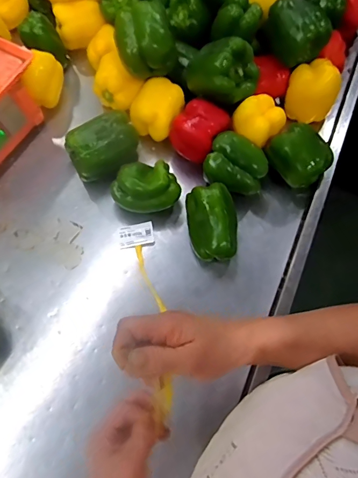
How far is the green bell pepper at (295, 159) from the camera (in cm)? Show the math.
Opposite edges: (279, 133), (319, 178)
Physical span: about 10.4 cm
Apparent span = sqrt((319 - 279)^2 + (178 - 133)^2) = 60 px
Focal length: about 380 px
Depth = focal length * physical span / apparent span = 380 * 10.4 / 60 = 65.9 cm
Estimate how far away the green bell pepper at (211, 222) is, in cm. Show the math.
Opposite edges: (212, 183), (222, 261)
Physical span: about 12.8 cm
Apparent span = sqrt((222 - 212)^2 + (261 - 183)^2) = 79 px
Depth = focal length * physical span / apparent span = 380 * 12.8 / 79 = 61.6 cm
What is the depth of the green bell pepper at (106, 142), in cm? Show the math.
Opposite edges: (72, 163), (136, 130)
Physical span: about 12.6 cm
Apparent span = sqrt((136 - 72)^2 + (163 - 130)^2) = 72 px
Depth = focal length * physical span / apparent span = 380 * 12.6 / 72 = 66.5 cm
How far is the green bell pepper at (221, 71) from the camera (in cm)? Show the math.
Opposite edges: (184, 72), (259, 72)
Physical span: about 12.8 cm
Apparent span = 259 - 184 = 75 px
Depth = focal length * physical span / apparent span = 380 * 12.8 / 75 = 64.9 cm
